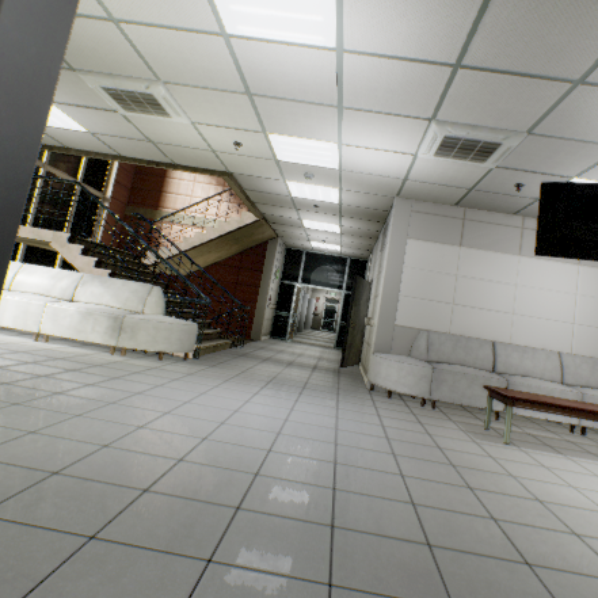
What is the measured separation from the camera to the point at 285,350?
11.7 meters

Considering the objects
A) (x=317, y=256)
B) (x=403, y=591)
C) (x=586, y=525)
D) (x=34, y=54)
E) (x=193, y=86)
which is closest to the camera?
(x=34, y=54)

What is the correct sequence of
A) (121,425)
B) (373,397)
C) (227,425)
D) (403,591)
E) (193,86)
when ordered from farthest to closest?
(373,397) > (193,86) > (227,425) > (121,425) > (403,591)

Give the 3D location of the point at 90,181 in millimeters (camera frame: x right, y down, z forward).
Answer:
(-5821, -3377, 12341)

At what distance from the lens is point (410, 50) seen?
3.31 meters

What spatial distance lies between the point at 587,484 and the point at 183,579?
11.8 feet

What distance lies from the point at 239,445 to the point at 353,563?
1545 millimetres

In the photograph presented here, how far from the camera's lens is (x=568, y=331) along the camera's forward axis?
275 inches

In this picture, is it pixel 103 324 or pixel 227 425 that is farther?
pixel 103 324

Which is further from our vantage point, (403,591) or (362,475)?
(362,475)

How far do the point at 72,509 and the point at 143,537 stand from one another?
1.33 ft

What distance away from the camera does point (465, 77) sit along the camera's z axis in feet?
11.6

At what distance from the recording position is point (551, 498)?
3.28 metres

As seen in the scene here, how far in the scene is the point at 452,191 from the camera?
6.52 m

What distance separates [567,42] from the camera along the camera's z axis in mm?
2859

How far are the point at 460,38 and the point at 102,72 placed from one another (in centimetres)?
385

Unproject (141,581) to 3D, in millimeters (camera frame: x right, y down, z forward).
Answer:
(-565, 1016, 1740)

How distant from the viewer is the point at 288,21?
3.24 m

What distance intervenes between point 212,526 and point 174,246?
8895 mm

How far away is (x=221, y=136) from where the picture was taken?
236 inches

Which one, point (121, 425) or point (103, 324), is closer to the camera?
point (121, 425)

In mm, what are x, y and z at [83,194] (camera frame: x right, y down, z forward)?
(-5913, -2951, 12194)

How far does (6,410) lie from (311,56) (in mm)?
3713
